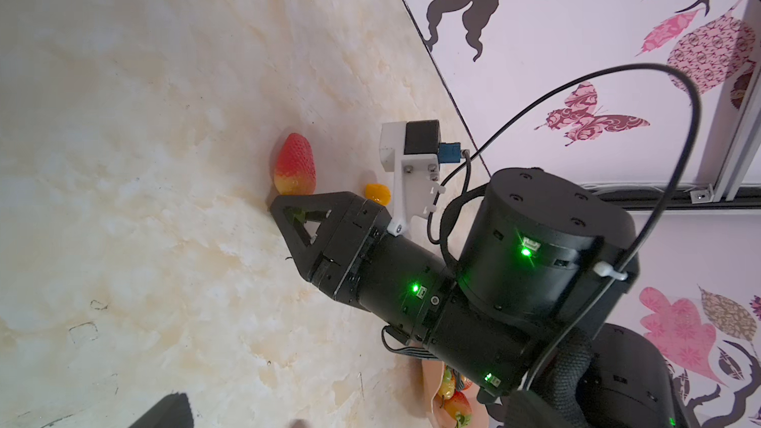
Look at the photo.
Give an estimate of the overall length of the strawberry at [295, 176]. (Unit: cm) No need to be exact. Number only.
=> 5
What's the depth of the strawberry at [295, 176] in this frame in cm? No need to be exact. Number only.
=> 28
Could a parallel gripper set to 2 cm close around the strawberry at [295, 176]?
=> no
